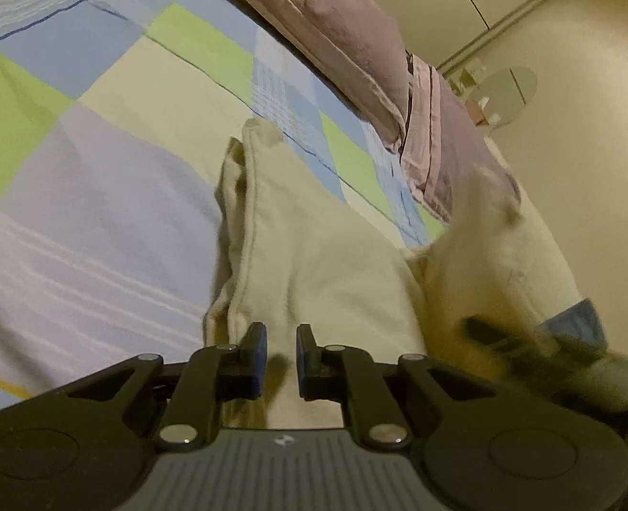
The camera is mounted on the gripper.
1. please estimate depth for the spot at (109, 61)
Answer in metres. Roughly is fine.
Depth: 0.21 metres.
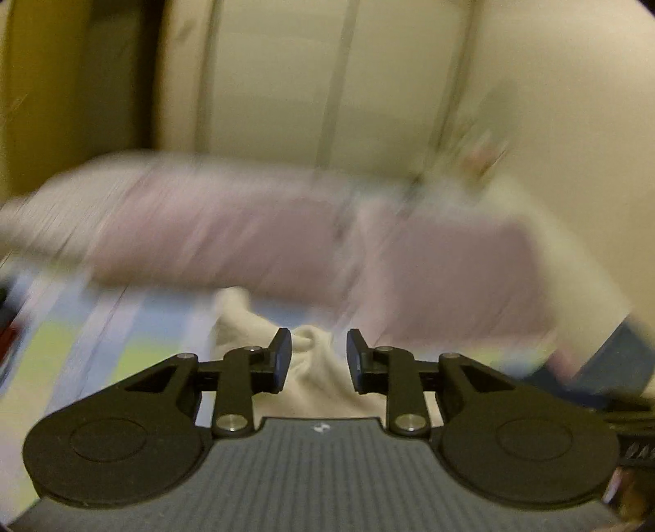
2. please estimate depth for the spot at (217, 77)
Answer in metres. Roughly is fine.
Depth: 1.73 metres.
